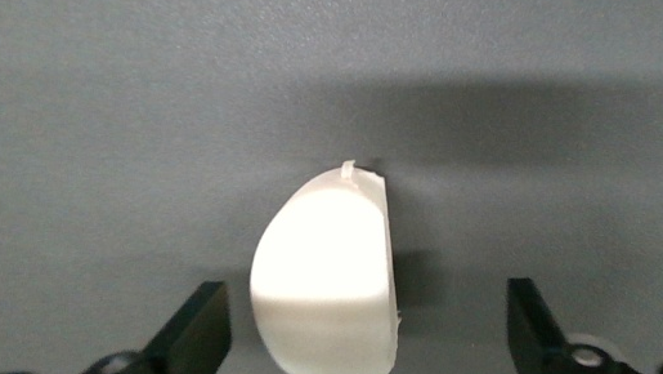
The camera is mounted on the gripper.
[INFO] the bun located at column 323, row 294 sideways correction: 0.5 in to the left.
